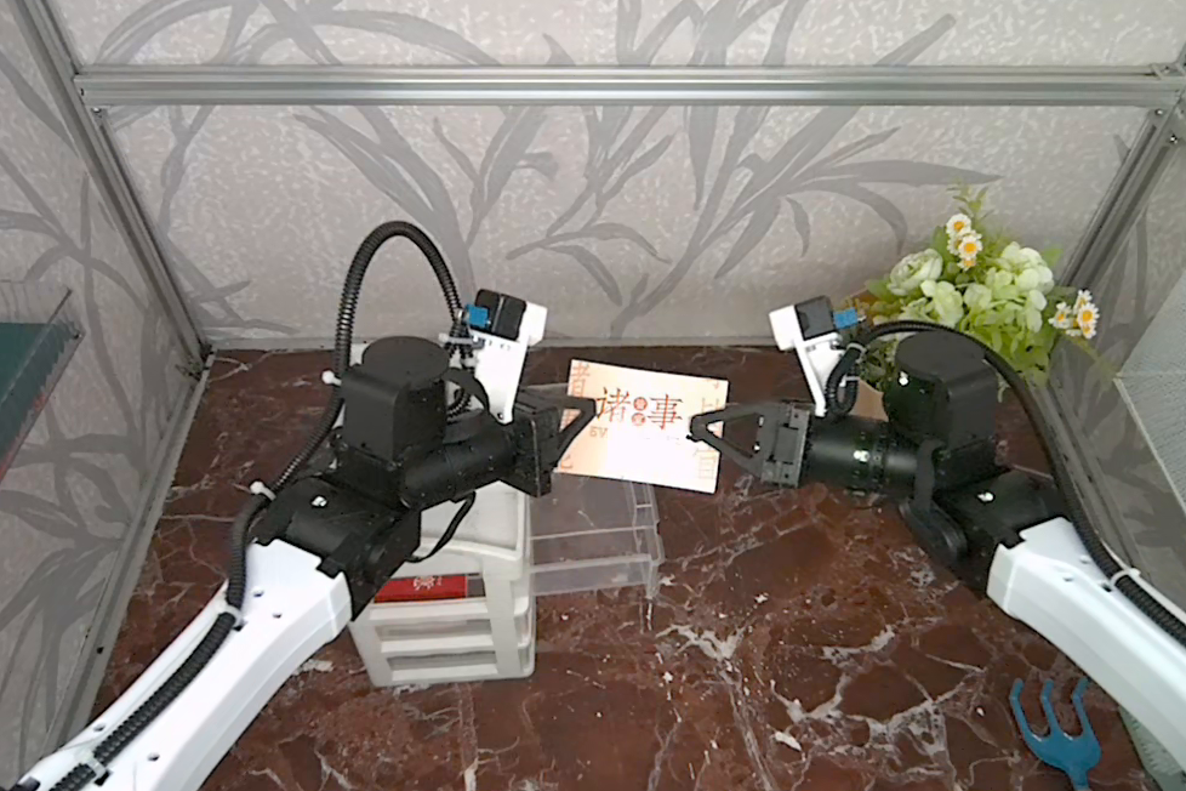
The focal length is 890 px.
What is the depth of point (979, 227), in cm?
88.9
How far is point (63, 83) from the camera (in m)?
0.933
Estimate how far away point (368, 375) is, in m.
0.565
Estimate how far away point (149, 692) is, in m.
0.459
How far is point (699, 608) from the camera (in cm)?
98.3
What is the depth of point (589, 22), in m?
0.932
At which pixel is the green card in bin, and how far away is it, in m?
(1, 379), 0.698 m
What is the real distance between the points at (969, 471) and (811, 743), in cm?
38.7
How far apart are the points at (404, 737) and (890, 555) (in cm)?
56.9
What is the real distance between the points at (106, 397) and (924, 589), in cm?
98.1
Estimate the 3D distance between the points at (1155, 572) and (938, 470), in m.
0.636
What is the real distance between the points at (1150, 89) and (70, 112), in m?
1.161
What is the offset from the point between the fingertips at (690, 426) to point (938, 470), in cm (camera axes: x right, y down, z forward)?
15.5, 3.0, -12.3
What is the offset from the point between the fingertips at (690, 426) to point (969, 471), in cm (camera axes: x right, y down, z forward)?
18.3, 3.1, -11.0
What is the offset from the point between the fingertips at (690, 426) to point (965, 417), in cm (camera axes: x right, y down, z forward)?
16.7, -0.6, -14.1
